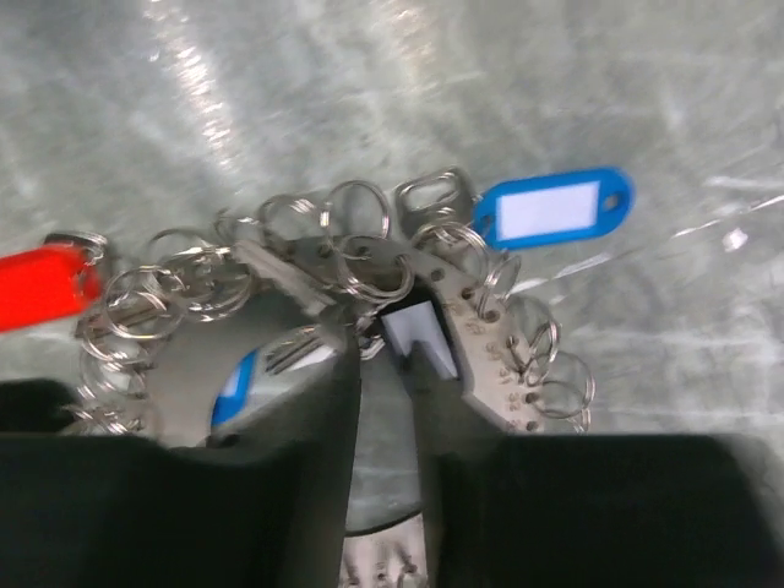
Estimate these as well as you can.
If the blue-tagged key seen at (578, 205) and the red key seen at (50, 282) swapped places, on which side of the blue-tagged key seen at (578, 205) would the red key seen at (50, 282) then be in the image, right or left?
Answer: right
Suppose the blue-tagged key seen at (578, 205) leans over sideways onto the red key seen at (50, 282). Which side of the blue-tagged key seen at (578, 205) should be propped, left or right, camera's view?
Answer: left
